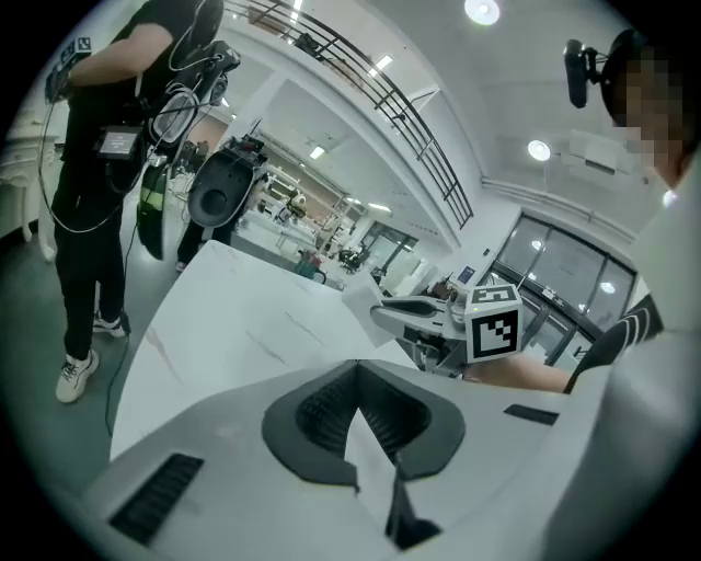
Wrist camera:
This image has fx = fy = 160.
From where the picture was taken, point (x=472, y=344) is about 0.15 meters away.
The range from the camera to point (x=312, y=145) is 3.38 meters.
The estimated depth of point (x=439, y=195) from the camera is 3.19 meters.
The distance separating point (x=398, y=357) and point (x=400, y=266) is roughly 4.69 meters.
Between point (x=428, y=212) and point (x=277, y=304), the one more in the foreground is point (x=277, y=304).
